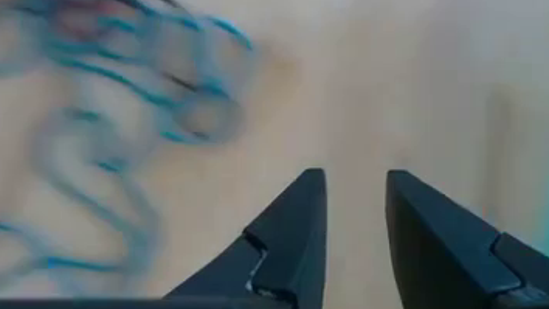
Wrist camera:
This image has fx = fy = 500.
pixel (202, 14) depth (from camera) (cm): 23.7
pixel (75, 44) camera distance (cm): 23.1
pixel (158, 28) distance from lens (cm): 23.4
pixel (135, 174) camera depth (cm): 21.2
pixel (507, 17) depth (cm): 23.9
pixel (489, 171) observed depth (cm): 21.3
